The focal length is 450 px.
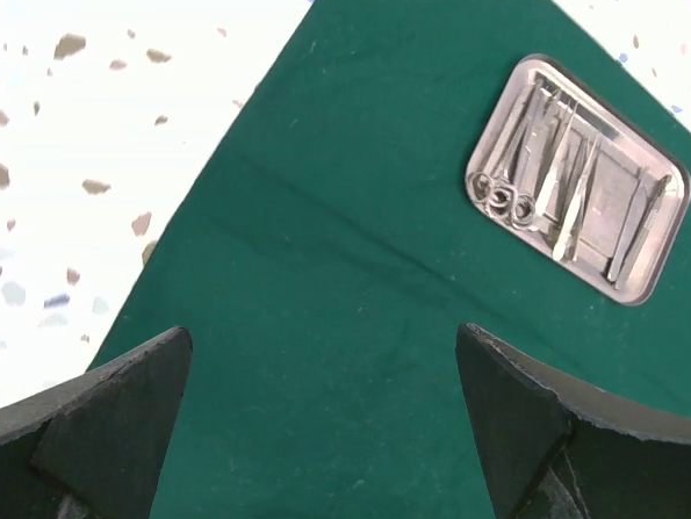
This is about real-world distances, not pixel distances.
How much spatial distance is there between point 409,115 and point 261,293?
19.6 cm

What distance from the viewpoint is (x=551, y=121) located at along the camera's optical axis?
16.86 inches

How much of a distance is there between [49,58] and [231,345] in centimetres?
24.1

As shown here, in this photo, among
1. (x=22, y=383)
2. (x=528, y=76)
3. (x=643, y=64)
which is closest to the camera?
(x=22, y=383)

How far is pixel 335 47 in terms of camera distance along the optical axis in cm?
37.1

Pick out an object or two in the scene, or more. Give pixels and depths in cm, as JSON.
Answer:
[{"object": "tray", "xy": [574, 178], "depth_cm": 43.6}]

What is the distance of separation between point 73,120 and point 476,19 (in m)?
0.347

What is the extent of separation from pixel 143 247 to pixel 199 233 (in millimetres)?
41

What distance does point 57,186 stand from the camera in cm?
31.5

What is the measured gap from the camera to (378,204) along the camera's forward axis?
38.1 centimetres

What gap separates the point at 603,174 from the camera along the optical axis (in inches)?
17.67

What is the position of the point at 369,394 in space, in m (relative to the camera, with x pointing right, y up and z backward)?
(0.020, -0.113, -0.380)

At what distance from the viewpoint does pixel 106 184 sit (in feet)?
1.064

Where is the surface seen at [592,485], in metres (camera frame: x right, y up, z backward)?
(0.039, -0.035, -0.070)

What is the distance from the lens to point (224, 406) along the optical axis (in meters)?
0.346

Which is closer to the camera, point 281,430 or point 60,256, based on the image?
point 60,256

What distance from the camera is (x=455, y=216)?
0.402 meters

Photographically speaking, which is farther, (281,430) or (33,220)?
(281,430)
